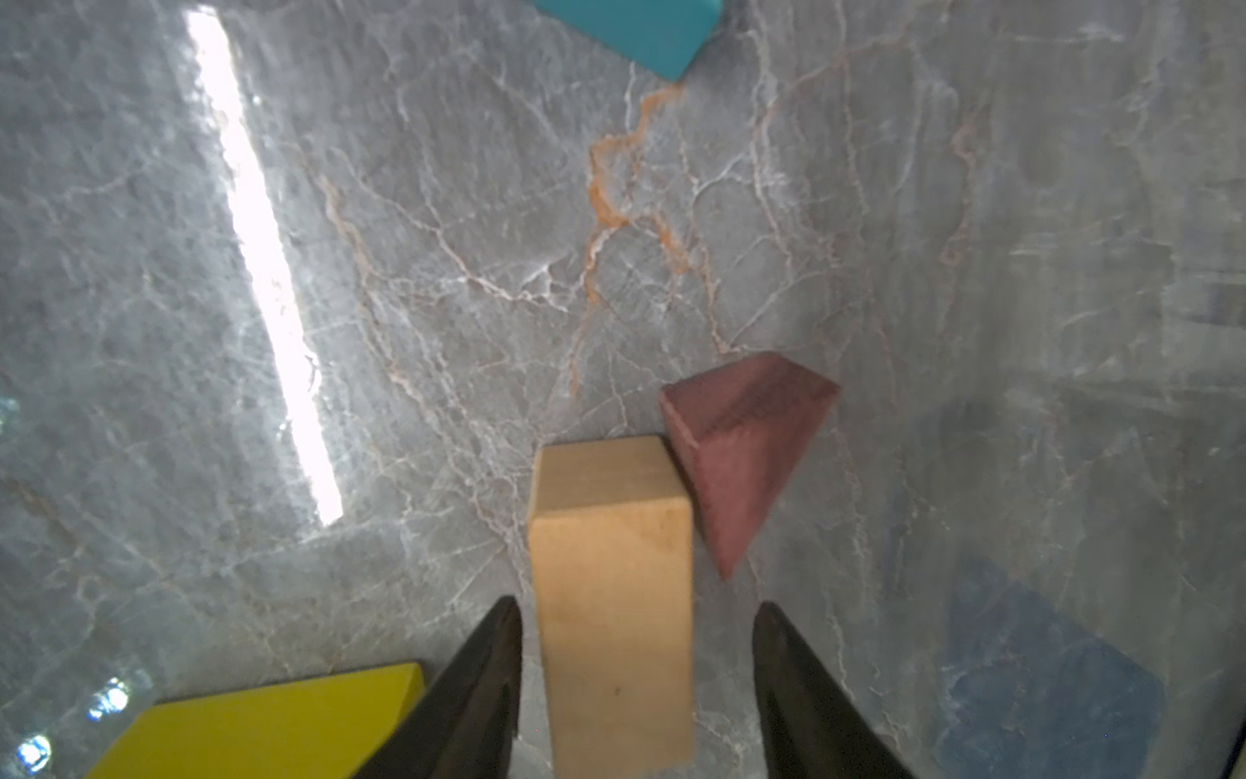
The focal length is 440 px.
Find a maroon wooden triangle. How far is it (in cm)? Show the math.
Location: (740, 459)
Edges: (660, 408), (785, 484)
Span in the image = sqrt((785 - 660)^2 + (484 - 408)^2) = 146 px
Actual span ≈ 2.8 cm
Depth = focal length * actual span / span in the image = 440 * 2.8 / 146 = 8.4 cm
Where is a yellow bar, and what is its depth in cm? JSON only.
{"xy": [268, 720], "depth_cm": 9.7}
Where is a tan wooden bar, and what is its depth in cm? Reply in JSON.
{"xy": [611, 573], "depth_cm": 7.9}
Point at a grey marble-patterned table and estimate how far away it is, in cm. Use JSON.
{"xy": [405, 269], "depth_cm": 8.8}
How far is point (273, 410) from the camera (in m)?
0.090
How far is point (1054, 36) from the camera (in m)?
0.101
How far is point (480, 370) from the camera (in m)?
0.096
